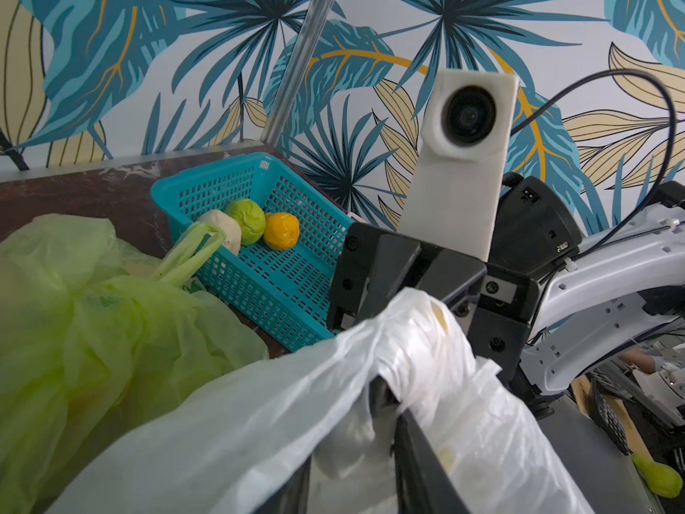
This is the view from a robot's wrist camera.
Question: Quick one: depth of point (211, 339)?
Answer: Estimated at 254 millimetres.

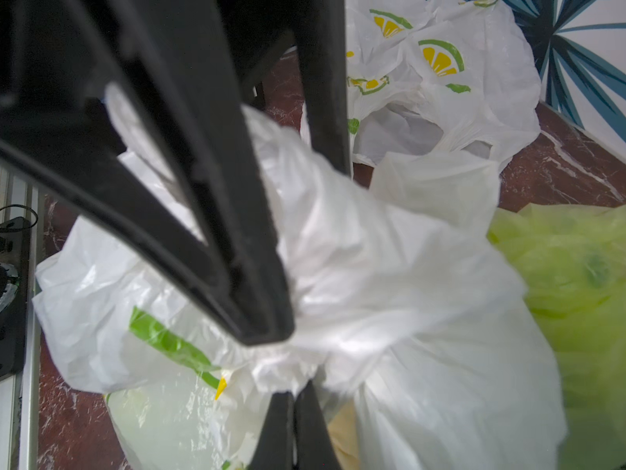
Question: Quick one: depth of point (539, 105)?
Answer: Estimated at 401 millimetres.

